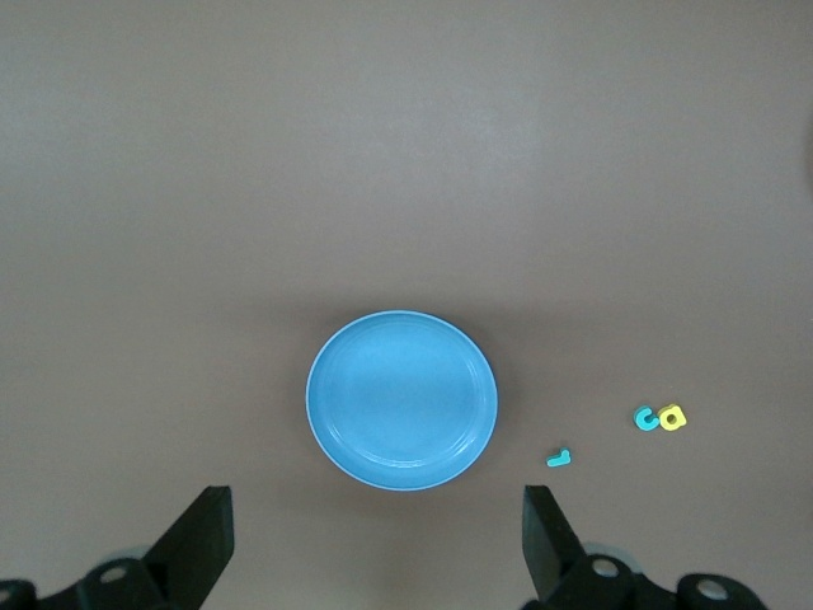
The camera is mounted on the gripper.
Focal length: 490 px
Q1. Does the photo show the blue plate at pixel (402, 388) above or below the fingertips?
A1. Above.

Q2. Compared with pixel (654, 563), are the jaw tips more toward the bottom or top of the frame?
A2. Top.

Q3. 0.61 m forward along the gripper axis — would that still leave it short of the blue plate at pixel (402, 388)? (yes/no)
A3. No.

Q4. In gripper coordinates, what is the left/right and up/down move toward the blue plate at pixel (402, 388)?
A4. 0.001 m to the right and 0.051 m down.

